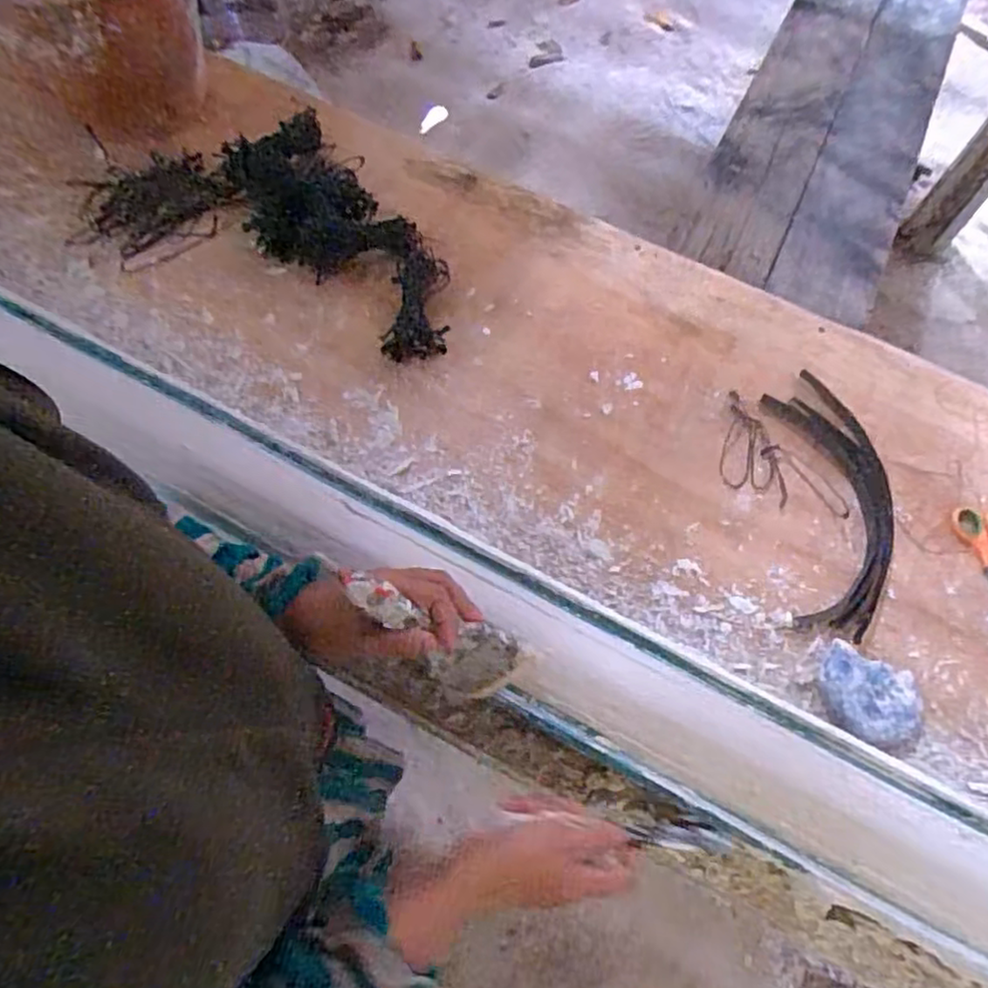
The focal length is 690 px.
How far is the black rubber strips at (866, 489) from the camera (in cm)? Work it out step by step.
Opposite edges: (815, 377), (854, 644)
Physical span ≈ 27.3 cm
Span in the image = √((854 - 815)² + (644 - 377)²) = 270 px
Distance = focal length · physical span / span in the image = 690 · 27.3 / 270 = 69.8 cm
